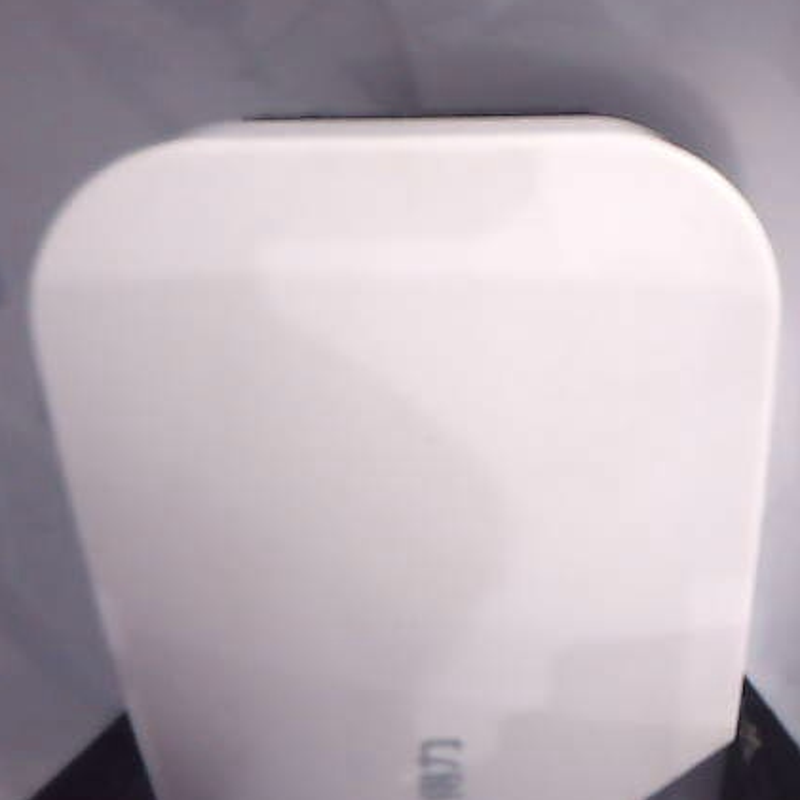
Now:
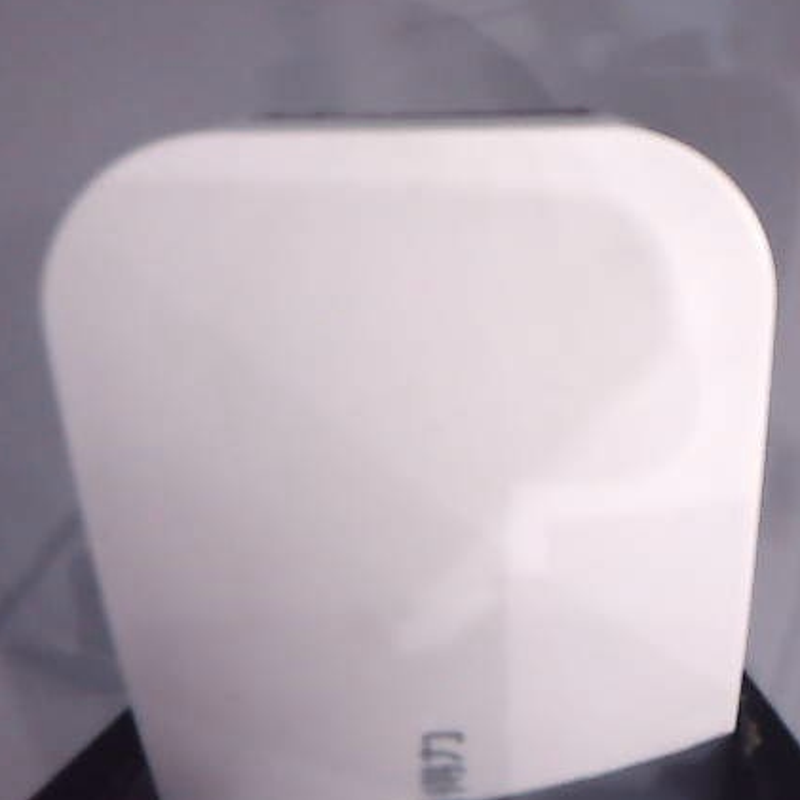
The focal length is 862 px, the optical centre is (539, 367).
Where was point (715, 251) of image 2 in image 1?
moved
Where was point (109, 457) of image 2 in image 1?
moved
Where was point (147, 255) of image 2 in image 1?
moved
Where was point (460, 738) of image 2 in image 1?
moved
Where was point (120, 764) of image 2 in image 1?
on the gripper
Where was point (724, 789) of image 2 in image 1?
on the gripper
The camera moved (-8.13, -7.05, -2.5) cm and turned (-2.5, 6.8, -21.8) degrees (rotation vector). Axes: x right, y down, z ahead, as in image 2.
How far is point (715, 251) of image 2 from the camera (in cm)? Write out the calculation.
Same point in image 1: it moved, so can't triangulate
Depth ≈ 7.5 cm
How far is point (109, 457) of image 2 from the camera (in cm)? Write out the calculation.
Same point in image 1: it moved, so can't triangulate
Depth ≈ 7.5 cm
